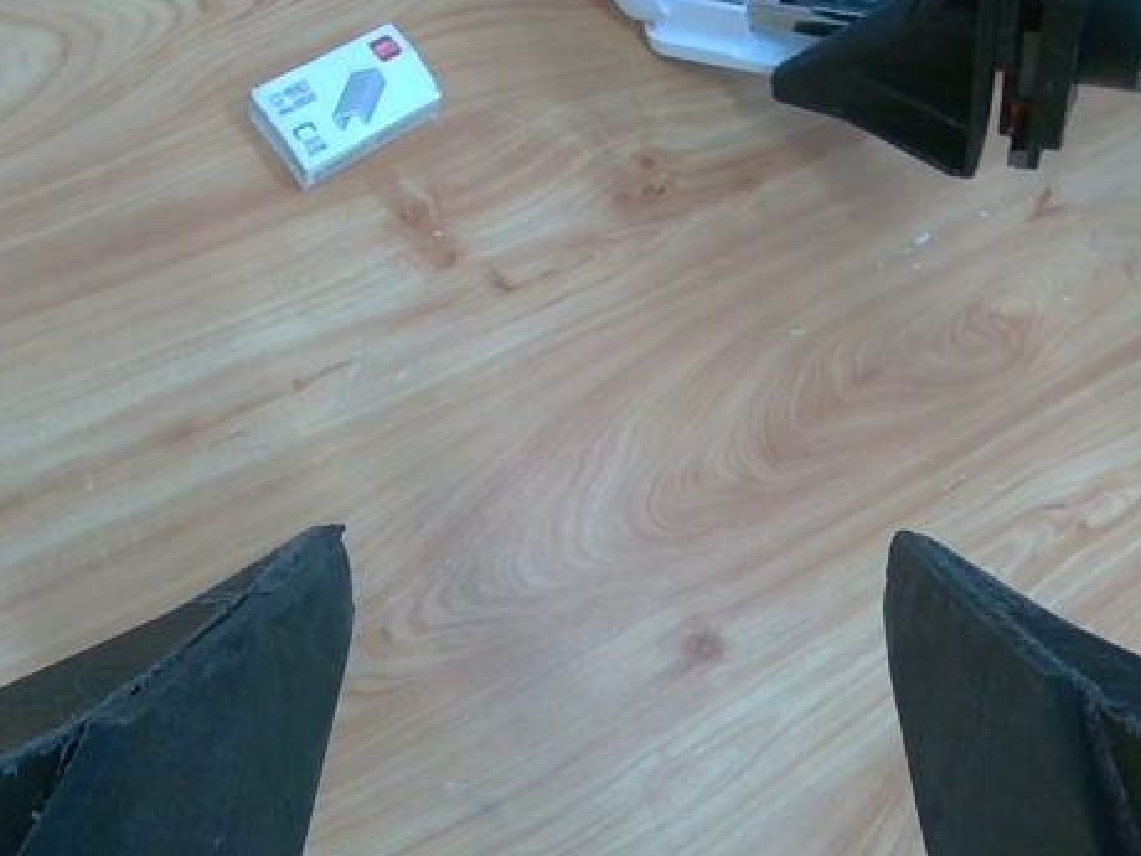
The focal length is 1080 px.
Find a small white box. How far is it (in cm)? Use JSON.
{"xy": [341, 107], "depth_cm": 33.8}
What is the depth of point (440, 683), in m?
0.329
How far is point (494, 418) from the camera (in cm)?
35.4
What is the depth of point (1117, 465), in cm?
46.3
